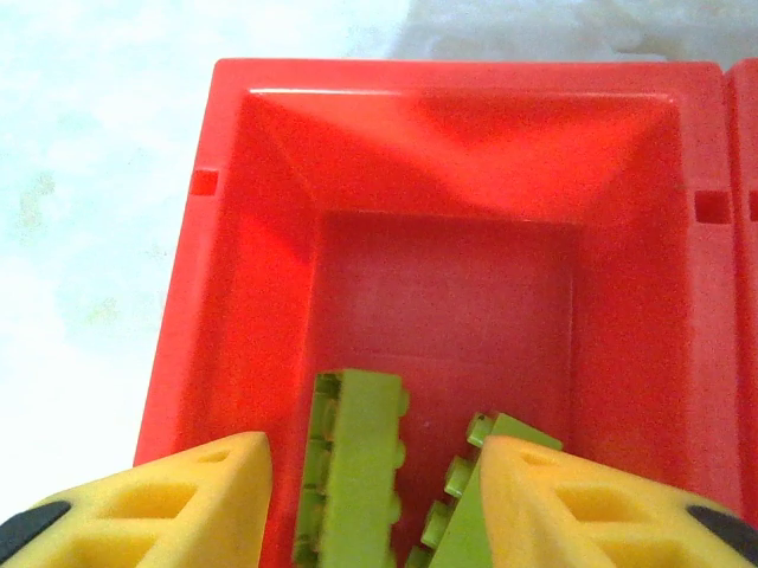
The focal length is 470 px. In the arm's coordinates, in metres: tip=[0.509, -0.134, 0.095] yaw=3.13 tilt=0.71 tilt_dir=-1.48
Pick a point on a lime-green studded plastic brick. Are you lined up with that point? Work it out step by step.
Lime-green studded plastic brick: pixel (348, 511)
Spot straight below the gripper: (384, 447)
Gap right in the picture ≈ -0.009 m
Gap up in the picture ≈ -0.016 m
Picture right, in the arm's axes = (cos(yaw), sin(yaw)) = (cos(3.13), sin(3.13)) = (-1.000, 0.012)
Picture up, in the arm's axes = (-sin(yaw), cos(yaw)) = (-0.012, -1.000)
Move = gap right × picture right + gap up × picture up = -0.009 × (-1.000, 0.012) + (-0.016) × (-0.012, -1.000) = (0.009, 0.016) m
New position = tip + move = (0.509, -0.134) + (0.009, 0.016) = (0.518, -0.118) m
Length of the move = √(0.009² + 0.016²) = 0.018 m
Lined up (within 0.02 m)? 0.018 < 0.02, so yes
